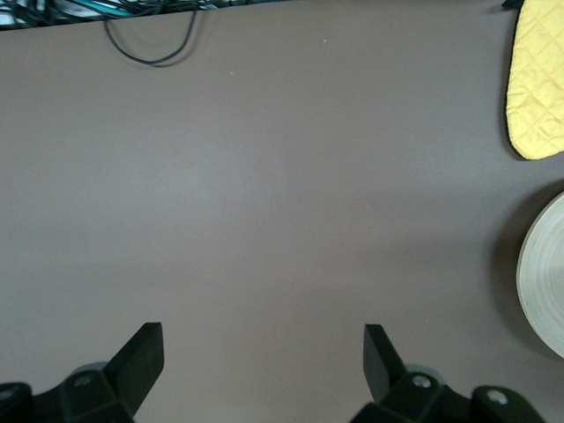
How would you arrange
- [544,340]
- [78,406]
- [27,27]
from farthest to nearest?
[27,27] → [544,340] → [78,406]

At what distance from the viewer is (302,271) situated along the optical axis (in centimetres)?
55.7

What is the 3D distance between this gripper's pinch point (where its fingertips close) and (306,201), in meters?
0.40

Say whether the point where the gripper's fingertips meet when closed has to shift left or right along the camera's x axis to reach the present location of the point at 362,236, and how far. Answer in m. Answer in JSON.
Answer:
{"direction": "right", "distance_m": 0.135}

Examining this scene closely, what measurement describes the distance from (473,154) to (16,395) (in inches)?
22.95

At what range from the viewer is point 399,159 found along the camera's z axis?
534 millimetres

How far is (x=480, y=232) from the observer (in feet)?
1.74

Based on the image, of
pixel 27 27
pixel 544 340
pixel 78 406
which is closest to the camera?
pixel 78 406

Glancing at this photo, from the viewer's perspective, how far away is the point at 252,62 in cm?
54.3

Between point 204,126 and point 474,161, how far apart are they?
0.43 meters

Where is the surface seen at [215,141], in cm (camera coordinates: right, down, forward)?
(-11.3, -12.0, 55.6)

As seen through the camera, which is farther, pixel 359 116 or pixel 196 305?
pixel 196 305

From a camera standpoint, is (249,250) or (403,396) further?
(249,250)

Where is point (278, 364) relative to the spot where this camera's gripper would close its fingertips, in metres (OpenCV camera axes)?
(-0.001, 0.188, 0.407)

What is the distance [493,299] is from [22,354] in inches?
32.17

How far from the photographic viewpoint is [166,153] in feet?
1.85

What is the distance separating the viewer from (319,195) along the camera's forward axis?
54.7cm

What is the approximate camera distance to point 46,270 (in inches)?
23.52

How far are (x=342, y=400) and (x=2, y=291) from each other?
62.8 cm

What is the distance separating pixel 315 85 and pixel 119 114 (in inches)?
12.89

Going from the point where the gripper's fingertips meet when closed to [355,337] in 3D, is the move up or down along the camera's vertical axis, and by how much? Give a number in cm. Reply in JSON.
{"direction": "down", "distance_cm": 13.7}

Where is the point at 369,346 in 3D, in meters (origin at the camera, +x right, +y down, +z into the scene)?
(0.035, 0.053, 0.138)

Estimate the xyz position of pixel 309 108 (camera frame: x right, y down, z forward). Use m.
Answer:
(0.039, -0.169, 0.540)

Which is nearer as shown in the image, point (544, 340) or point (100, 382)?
point (100, 382)

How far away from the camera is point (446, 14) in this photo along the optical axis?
0.51 m

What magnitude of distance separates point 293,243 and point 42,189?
1.462ft

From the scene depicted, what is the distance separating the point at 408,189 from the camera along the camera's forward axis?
0.54m
